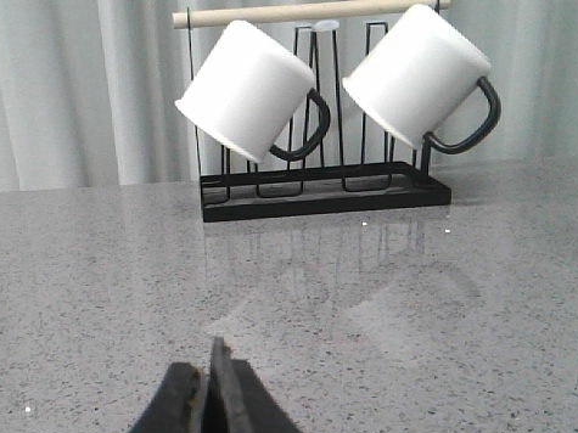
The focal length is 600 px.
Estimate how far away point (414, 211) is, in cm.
54.6
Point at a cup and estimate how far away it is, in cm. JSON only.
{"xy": [248, 88], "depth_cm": 47.7}
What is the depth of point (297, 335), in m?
0.342
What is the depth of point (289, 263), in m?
0.448
